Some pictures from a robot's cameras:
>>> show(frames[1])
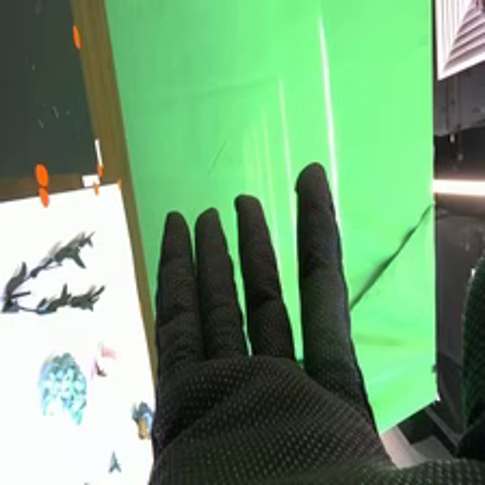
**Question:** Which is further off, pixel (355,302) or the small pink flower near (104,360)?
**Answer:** pixel (355,302)

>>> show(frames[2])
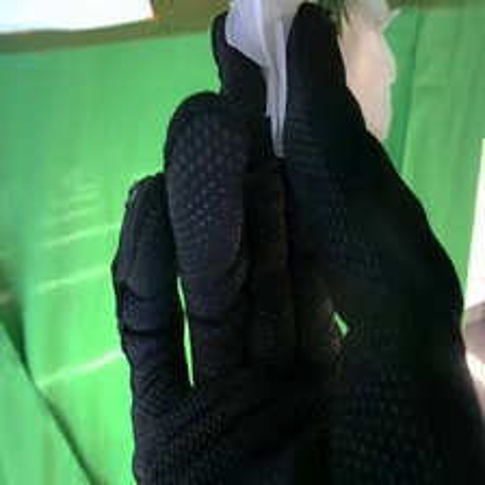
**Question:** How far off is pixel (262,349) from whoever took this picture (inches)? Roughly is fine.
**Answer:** 4 inches

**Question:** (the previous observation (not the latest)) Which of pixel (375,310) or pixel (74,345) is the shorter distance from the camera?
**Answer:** pixel (74,345)

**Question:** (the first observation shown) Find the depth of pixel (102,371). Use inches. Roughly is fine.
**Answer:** 16 inches

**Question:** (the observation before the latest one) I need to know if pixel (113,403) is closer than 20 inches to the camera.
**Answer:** yes

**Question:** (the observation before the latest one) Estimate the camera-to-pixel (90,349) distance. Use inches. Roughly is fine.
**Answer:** 15 inches

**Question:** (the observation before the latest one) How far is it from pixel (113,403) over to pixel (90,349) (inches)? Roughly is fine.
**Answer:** 3 inches

